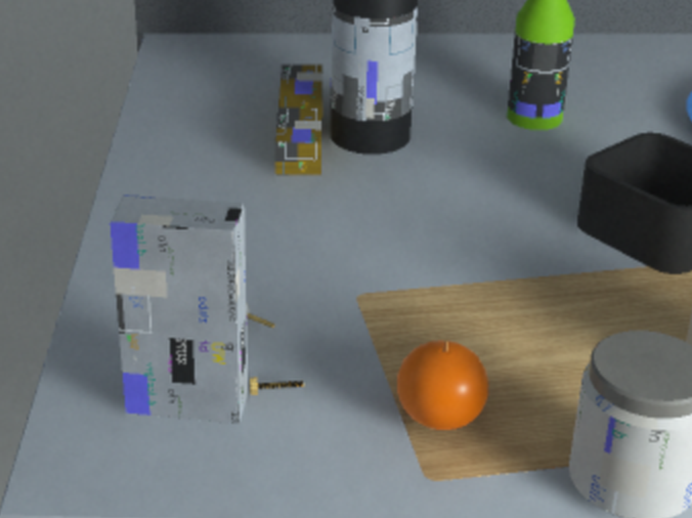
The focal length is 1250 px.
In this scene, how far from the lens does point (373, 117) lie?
1.316 metres

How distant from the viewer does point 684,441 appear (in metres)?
0.855

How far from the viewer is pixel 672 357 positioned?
879mm

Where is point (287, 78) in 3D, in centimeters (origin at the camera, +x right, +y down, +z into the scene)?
(-6.6, -20.4, 140.8)

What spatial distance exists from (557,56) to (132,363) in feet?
2.084

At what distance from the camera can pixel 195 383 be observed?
0.949 m

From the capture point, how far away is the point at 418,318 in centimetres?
109.1

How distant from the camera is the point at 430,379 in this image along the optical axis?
0.934 meters

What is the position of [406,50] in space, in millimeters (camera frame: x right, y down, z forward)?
(62, -216, 1290)

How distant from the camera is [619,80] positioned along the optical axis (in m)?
1.508

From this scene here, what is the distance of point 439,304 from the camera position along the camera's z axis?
3.642ft

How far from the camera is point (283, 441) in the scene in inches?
37.50

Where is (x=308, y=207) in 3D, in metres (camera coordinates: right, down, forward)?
(-0.038, -0.051, 1.244)
